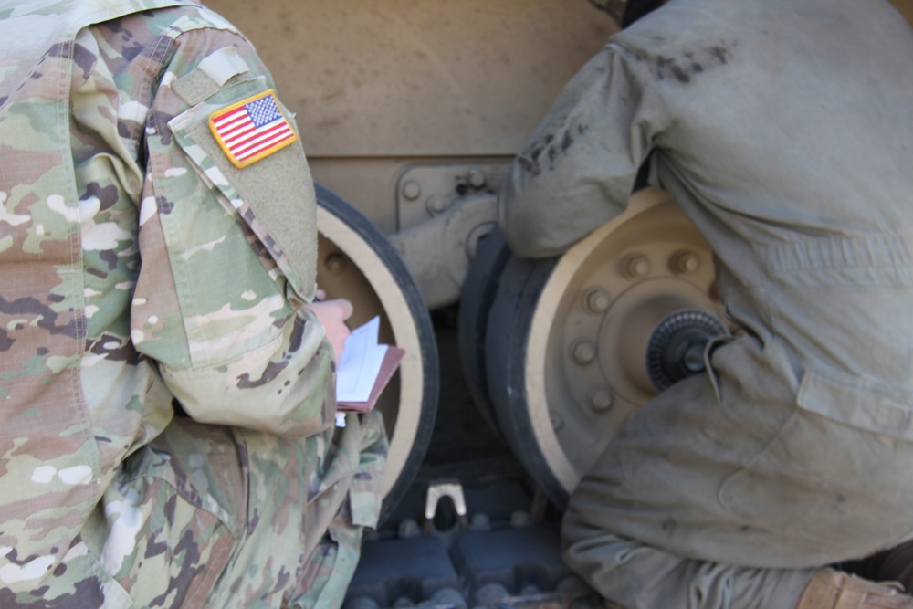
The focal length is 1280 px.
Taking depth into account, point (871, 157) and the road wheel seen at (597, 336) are 66 cm apart.
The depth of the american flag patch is 129 cm.
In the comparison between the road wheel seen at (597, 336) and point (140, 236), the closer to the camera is point (140, 236).
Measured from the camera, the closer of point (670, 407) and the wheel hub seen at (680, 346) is point (670, 407).
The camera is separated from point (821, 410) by 157 cm.
